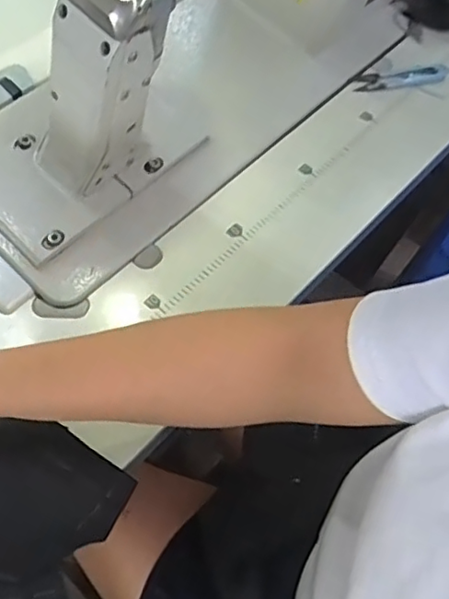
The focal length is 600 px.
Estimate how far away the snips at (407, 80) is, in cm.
61.6
